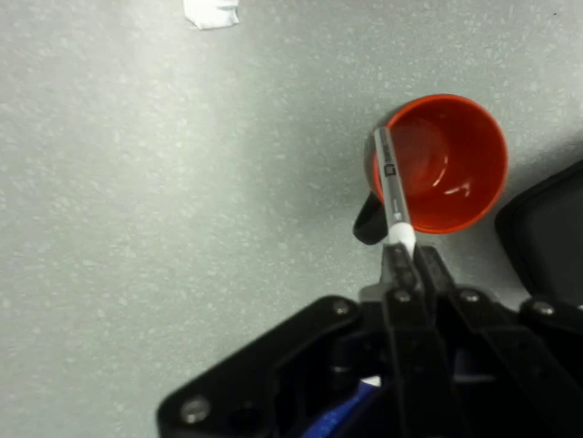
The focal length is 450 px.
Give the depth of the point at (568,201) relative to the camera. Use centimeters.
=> about 31.6 cm
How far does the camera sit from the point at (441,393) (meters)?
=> about 0.080 m
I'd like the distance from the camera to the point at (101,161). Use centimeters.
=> about 36.5 cm
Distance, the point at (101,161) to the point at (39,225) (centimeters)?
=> about 7.3 cm
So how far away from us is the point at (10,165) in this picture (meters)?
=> about 0.366 m
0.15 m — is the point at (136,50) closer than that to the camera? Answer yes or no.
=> no
